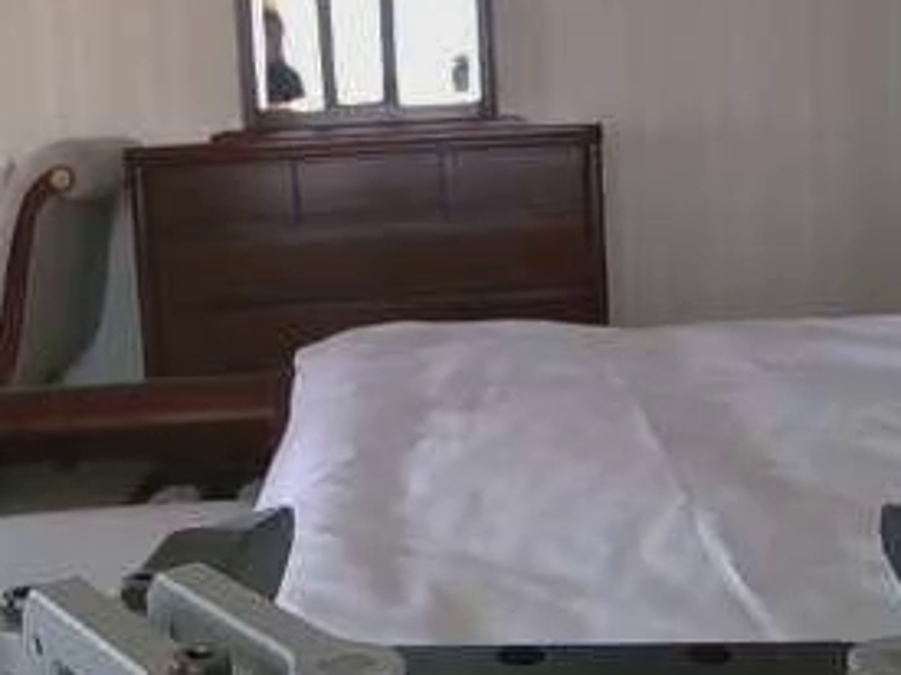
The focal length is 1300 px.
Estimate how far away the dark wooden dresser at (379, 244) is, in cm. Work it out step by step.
True size ≈ 113.4 cm
Opposite edges: (140, 259), (601, 232)
Apparent size = √((601 − 140)² + (259 − 232)²) = 462 px
Distance from the camera = focal length × true size ÷ apparent size = 1300 × 113.4 ÷ 462 = 319.1 cm
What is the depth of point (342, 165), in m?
3.176
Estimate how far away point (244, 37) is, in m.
3.531
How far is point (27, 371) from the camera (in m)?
2.971
